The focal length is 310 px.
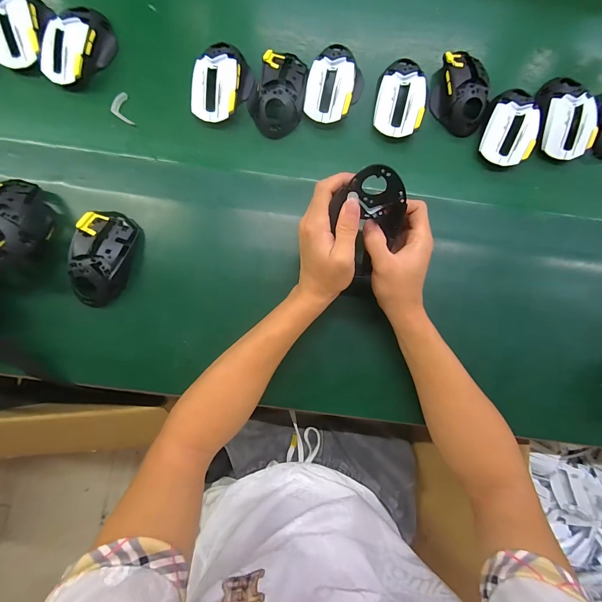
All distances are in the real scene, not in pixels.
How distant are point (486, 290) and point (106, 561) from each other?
0.476m

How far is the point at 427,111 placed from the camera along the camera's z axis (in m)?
0.431

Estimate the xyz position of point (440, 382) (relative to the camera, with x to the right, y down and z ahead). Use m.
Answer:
(0.155, 0.089, 0.344)

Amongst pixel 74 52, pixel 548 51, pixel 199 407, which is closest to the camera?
pixel 199 407

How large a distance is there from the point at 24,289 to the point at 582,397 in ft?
2.419

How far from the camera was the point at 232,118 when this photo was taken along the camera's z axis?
421mm

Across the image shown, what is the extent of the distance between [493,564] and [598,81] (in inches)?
35.23

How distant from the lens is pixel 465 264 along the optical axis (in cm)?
41.0

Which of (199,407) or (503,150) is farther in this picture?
(503,150)

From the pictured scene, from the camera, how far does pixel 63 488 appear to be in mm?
991

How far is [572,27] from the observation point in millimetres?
566

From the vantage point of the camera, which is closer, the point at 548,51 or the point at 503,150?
the point at 503,150

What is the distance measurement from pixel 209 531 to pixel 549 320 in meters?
0.542

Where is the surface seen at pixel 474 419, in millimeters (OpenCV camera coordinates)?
(191, 130, 343)

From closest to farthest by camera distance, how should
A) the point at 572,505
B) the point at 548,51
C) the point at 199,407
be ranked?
1. the point at 199,407
2. the point at 572,505
3. the point at 548,51

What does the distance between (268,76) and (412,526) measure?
0.682 m

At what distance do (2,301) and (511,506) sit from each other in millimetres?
615

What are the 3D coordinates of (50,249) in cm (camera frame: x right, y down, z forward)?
(-32.7, -6.8, 41.0)

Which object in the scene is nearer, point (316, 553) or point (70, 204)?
point (316, 553)

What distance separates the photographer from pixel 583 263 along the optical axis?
41.6 cm

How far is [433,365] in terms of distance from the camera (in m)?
0.342

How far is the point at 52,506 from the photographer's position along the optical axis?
0.977m

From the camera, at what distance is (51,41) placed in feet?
1.298
